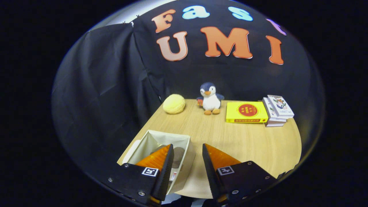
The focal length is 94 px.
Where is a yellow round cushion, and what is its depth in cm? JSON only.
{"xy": [174, 103], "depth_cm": 64.7}
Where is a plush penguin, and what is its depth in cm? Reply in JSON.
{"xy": [210, 98], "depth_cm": 59.3}
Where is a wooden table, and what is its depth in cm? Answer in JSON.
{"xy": [244, 144], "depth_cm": 38.0}
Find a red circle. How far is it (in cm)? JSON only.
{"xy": [246, 112], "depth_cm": 49.3}
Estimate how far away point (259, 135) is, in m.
0.386
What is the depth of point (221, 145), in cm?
41.0
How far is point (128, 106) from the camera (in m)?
0.894
